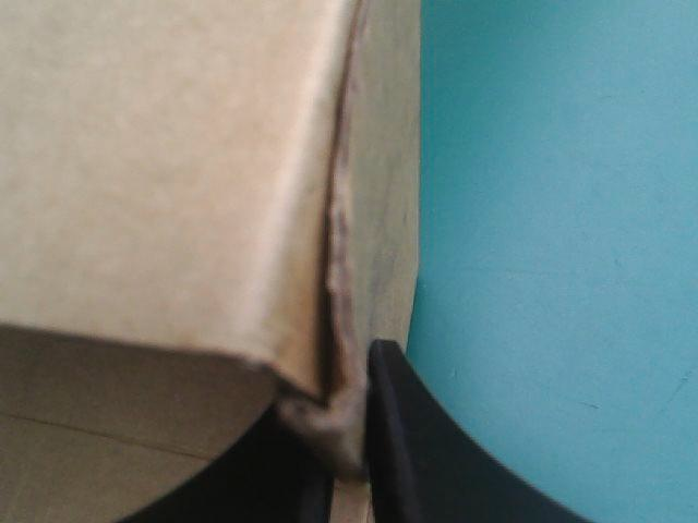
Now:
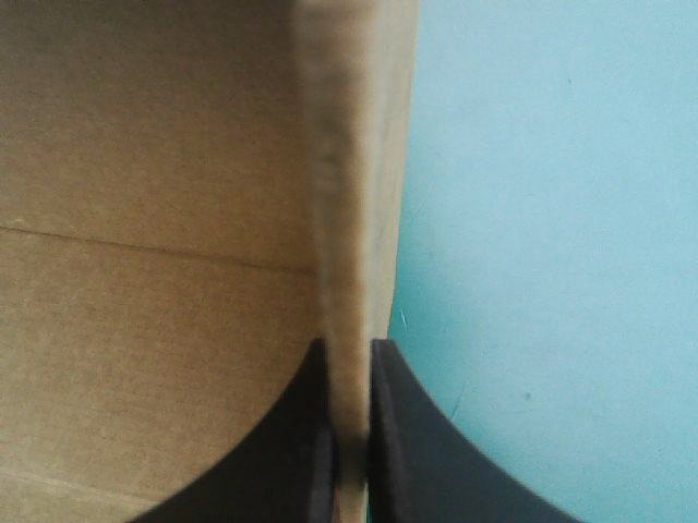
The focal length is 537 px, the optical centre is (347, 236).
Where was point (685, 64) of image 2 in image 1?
out of view
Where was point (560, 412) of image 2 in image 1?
out of view
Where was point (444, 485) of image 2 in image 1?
on the gripper
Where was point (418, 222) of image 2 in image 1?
[634, 158]
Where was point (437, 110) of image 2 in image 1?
[668, 56]
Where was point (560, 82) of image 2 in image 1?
out of view
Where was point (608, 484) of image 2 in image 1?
out of view
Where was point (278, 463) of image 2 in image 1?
on the gripper
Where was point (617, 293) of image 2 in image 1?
out of view
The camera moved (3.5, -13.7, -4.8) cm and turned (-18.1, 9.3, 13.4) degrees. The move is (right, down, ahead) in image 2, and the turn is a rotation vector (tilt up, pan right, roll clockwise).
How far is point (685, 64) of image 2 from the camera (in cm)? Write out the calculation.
Match in image 1: out of view, so can't triangulate
Depth by eye: about 28.6 cm
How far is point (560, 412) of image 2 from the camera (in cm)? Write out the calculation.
Match in image 1: out of view, so can't triangulate
Depth by eye: about 28.4 cm
